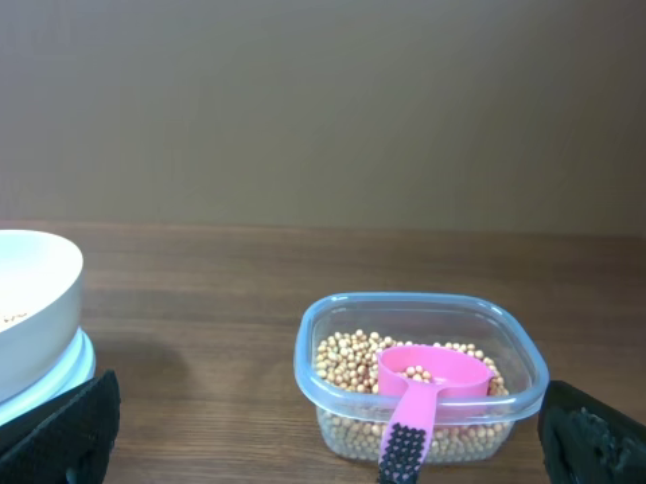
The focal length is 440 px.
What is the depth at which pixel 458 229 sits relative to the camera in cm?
64.4

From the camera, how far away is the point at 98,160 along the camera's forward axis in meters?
0.596

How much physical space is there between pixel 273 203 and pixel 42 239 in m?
0.318

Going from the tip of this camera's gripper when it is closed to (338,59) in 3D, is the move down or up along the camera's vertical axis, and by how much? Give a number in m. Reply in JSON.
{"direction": "up", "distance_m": 0.262}

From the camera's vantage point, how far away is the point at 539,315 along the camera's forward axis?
0.453 m

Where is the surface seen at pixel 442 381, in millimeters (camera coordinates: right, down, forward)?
(88, 102, 319)

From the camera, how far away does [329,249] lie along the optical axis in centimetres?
57.4

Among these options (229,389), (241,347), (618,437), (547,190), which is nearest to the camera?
(618,437)

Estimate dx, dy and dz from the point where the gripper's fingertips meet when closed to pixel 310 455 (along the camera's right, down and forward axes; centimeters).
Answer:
(-1.0, 11.0, 20.1)

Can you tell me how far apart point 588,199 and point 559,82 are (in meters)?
0.181

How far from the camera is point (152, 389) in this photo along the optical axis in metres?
0.345

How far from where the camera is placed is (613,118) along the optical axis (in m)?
0.574

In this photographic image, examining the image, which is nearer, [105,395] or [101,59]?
[105,395]

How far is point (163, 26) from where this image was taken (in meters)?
0.524

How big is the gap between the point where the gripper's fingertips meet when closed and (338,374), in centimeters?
22.4

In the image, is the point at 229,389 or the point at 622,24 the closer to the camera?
the point at 229,389

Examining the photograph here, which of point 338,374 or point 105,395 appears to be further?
point 338,374

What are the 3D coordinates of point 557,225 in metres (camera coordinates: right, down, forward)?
(0.351, -0.025, 0.642)

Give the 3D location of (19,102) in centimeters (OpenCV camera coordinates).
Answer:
(-39.0, -17.9, 56.3)

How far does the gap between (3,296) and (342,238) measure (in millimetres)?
383

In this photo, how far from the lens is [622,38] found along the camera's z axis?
53.1 cm

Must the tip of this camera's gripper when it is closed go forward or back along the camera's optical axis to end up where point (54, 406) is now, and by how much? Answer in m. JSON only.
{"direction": "back", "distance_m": 0.019}

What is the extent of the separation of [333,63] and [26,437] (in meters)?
0.542

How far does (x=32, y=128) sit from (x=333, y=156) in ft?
1.306

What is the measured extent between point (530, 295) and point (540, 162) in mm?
215

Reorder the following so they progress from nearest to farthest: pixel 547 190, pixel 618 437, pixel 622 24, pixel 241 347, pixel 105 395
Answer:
1. pixel 618 437
2. pixel 105 395
3. pixel 241 347
4. pixel 622 24
5. pixel 547 190

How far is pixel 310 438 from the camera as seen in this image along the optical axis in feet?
1.008
